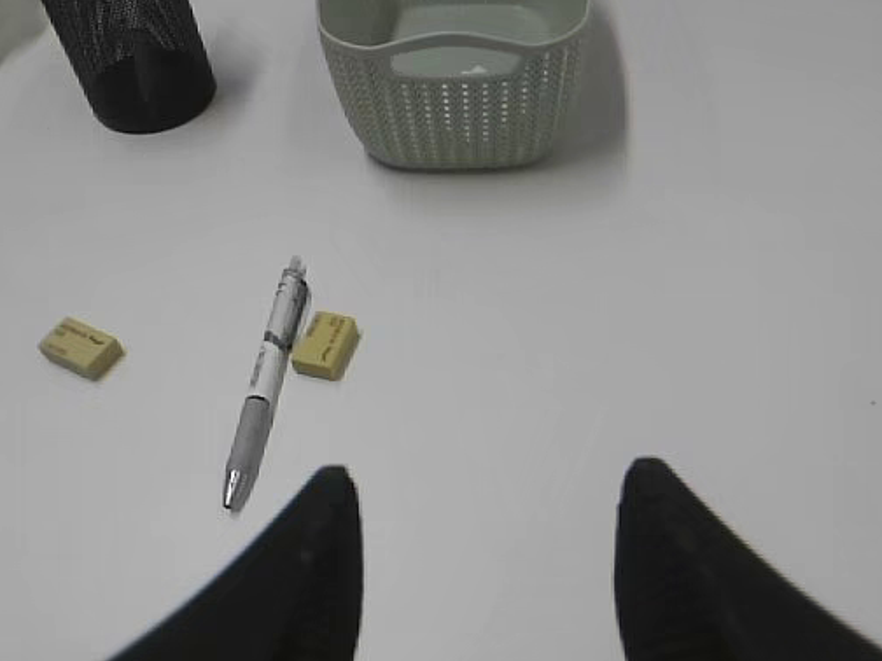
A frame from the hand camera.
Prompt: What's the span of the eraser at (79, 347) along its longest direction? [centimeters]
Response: 3.4cm.

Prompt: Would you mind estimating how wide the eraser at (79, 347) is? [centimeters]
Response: 2.2cm.

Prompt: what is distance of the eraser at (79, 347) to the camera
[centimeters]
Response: 41.0cm.

